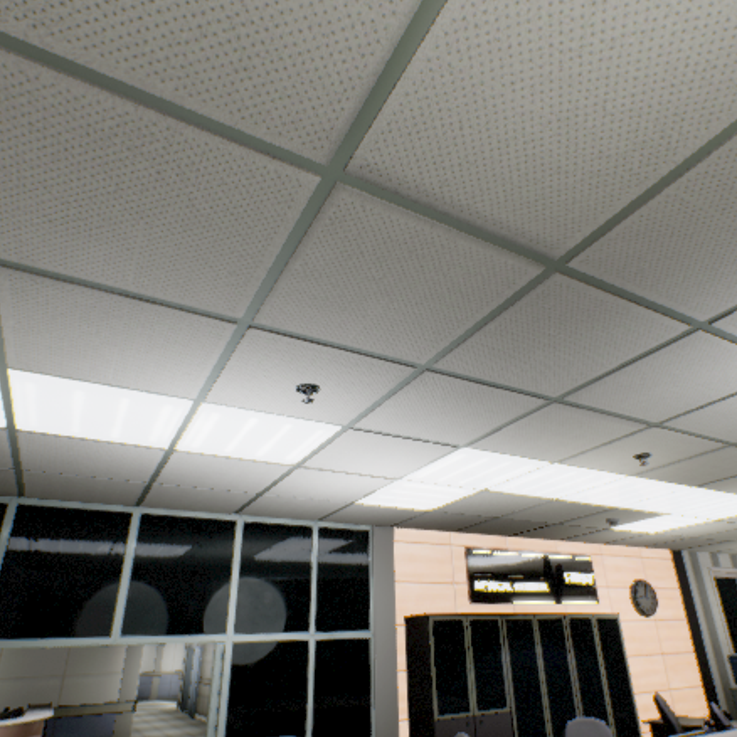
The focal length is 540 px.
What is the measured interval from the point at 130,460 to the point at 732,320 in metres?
4.19

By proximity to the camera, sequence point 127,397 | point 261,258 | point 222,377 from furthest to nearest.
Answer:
point 127,397
point 222,377
point 261,258

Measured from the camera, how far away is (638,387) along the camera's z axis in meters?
3.24

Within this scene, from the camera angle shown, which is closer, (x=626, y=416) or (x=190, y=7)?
(x=190, y=7)

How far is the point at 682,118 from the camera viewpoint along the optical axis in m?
1.59

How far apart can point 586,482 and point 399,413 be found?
2650 mm

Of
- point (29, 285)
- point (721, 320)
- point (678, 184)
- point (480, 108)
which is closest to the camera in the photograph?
point (480, 108)

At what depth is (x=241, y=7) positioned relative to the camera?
135cm

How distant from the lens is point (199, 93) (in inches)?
61.0

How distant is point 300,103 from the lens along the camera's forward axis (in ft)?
5.15

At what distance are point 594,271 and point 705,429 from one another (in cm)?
248

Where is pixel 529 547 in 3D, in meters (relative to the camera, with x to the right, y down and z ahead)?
(2.44, 2.72, 7.87)

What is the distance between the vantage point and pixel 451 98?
1.55 m

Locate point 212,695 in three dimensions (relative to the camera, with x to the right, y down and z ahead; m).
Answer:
(-1.52, 3.26, 5.29)

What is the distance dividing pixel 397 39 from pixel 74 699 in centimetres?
1167

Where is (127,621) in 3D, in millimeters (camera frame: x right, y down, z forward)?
(-2325, 2474, 5265)

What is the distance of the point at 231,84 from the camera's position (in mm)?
1525

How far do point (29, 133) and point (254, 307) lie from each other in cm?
103

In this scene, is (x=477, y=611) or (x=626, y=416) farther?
(x=477, y=611)

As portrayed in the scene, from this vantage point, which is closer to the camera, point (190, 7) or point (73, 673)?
point (190, 7)

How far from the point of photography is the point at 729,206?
6.22 feet

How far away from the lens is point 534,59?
4.74 ft

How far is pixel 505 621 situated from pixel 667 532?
3.12 metres
